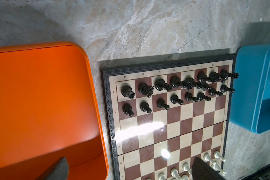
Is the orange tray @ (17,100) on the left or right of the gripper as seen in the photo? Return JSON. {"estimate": "left"}
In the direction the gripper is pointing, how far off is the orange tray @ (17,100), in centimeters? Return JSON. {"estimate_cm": 9.2}
